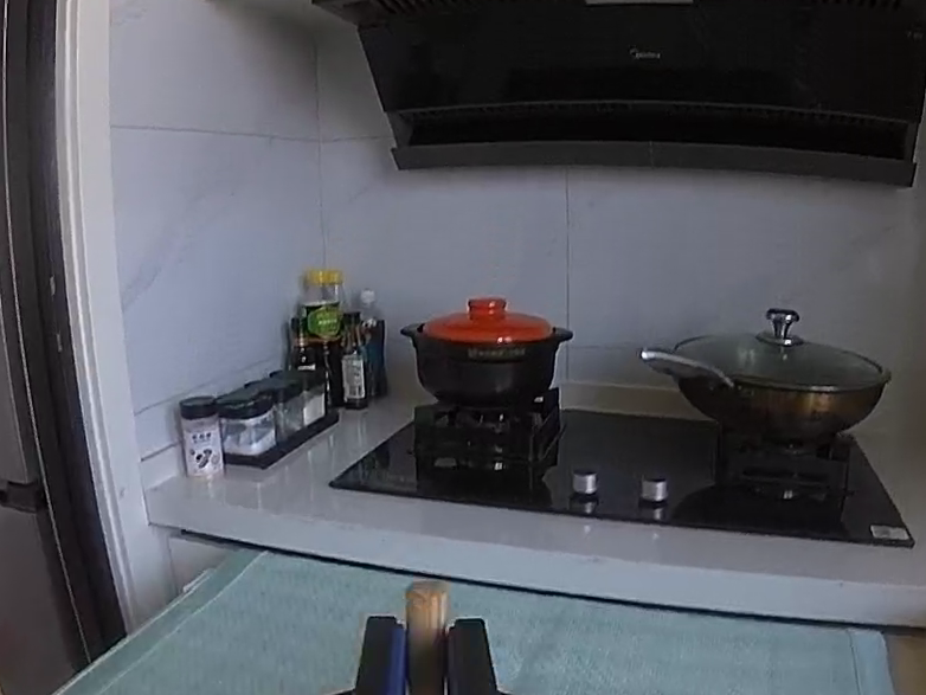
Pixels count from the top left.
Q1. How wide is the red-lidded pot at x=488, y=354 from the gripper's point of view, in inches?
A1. About 7.9 in, judging by the image.

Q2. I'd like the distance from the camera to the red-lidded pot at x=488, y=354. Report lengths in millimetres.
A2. It's 995 mm away.

